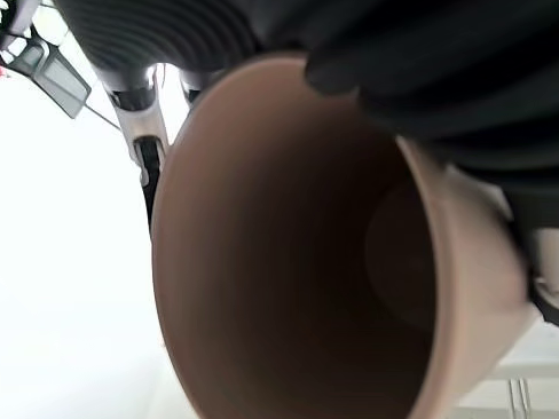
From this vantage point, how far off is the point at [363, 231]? It's 15.3 cm away.
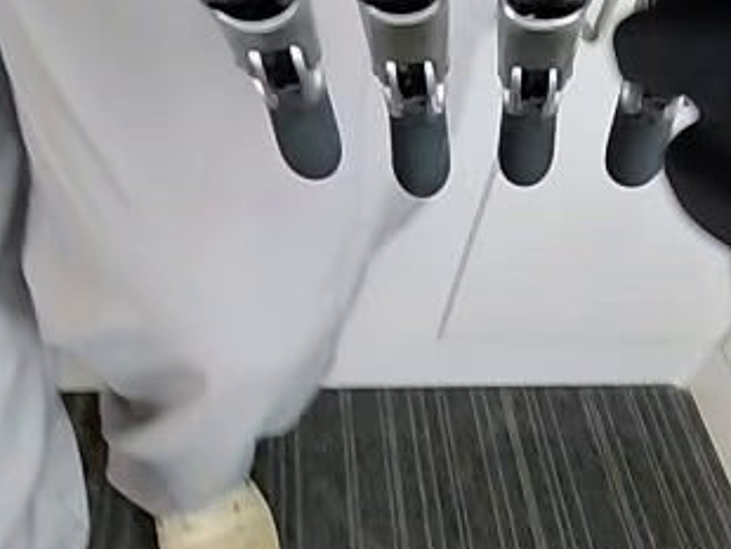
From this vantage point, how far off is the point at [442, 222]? It's 70.7 cm away.
